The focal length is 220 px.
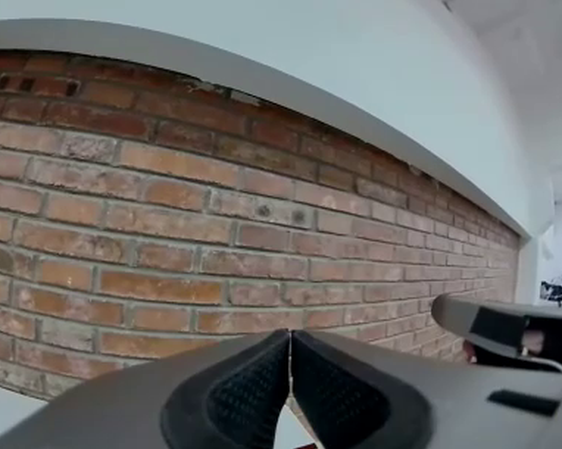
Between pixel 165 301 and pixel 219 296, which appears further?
pixel 219 296

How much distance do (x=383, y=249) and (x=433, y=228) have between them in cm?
31.6

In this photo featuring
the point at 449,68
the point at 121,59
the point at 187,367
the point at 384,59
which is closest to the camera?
the point at 187,367

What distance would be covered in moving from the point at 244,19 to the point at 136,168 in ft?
1.132

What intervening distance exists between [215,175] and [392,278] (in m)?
0.583

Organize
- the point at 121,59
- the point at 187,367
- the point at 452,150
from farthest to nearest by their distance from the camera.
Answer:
the point at 452,150 → the point at 121,59 → the point at 187,367

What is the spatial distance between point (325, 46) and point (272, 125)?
0.214m

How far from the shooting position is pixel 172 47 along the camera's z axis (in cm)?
29.9

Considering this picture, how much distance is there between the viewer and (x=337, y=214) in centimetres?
55.7

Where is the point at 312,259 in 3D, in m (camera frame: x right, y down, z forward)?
(0.075, 0.084, 0.519)

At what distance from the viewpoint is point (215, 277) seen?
0.426 metres

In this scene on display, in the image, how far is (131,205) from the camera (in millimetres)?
369

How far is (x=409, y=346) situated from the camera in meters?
0.674

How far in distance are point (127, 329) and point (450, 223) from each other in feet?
3.760

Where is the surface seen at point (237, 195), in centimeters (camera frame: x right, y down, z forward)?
(-9.0, -6.1, 45.3)

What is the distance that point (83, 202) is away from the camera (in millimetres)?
331

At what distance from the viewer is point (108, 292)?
341 mm

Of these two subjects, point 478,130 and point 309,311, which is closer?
point 309,311

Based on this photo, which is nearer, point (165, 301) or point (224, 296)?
point (165, 301)

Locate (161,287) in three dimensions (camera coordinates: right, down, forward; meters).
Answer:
(-0.224, 0.118, 0.382)

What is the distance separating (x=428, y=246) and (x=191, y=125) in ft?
2.790

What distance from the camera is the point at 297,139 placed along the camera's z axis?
1.698 ft

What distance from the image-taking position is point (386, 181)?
642 mm
